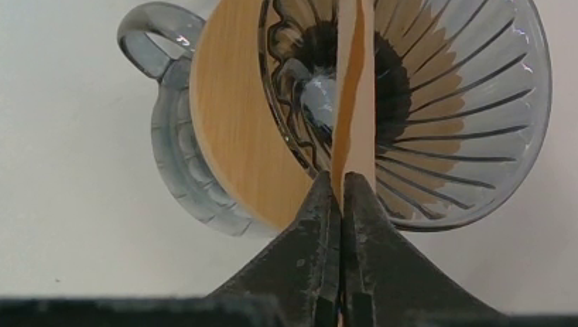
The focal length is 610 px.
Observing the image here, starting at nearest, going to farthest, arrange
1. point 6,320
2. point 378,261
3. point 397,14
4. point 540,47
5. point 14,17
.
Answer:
point 6,320, point 378,261, point 540,47, point 397,14, point 14,17

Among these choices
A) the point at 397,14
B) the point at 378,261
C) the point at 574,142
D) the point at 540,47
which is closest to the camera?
the point at 378,261

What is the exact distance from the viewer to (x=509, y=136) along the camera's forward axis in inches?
8.46

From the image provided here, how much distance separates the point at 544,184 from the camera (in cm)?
41.2

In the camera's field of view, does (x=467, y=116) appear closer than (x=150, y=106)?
Yes

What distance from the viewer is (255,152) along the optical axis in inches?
8.87

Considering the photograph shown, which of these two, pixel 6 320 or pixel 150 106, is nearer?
pixel 6 320

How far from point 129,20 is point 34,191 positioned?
9.5 centimetres

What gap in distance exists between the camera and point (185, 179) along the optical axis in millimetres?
292

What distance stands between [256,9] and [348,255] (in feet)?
0.512

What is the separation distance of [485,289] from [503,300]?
0.054ft

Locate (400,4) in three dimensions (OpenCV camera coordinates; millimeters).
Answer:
(43, -61, 229)

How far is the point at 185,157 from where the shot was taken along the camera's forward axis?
28.7 centimetres

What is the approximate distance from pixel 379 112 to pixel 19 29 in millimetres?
181

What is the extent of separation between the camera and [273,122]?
0.747ft

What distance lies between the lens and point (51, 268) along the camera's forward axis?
0.298 meters

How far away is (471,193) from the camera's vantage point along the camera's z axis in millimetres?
207

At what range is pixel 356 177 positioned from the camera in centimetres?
13.4

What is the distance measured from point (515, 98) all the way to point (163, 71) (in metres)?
0.162

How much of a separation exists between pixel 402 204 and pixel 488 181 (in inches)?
1.21

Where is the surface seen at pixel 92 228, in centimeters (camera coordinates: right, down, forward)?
(-9.3, 3.0, 30.6)

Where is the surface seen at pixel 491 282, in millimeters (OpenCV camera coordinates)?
(130, 76, 387)

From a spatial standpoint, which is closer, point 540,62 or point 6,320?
point 6,320
